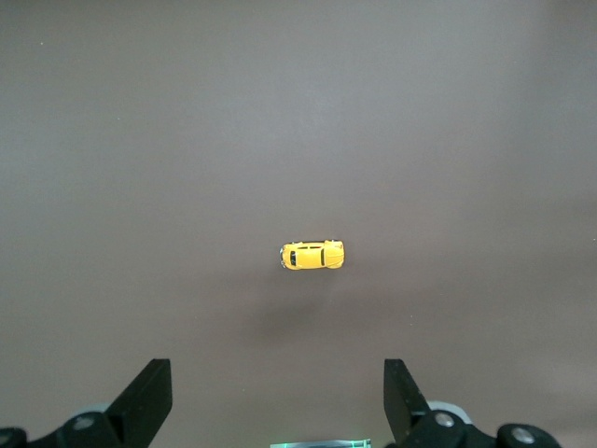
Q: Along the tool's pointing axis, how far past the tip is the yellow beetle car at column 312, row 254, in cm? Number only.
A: 44.0
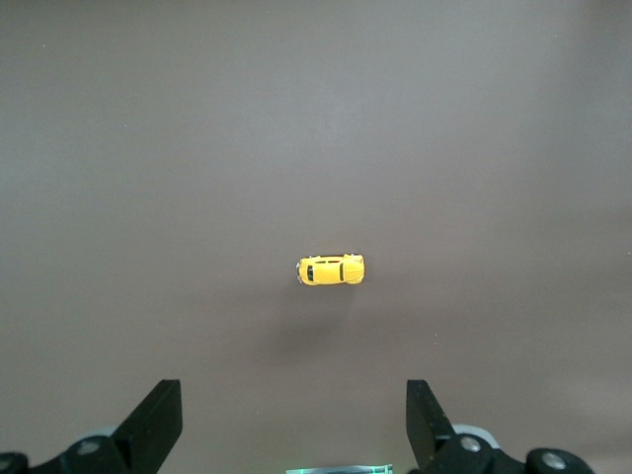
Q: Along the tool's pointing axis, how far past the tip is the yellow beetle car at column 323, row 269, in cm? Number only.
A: 44.0
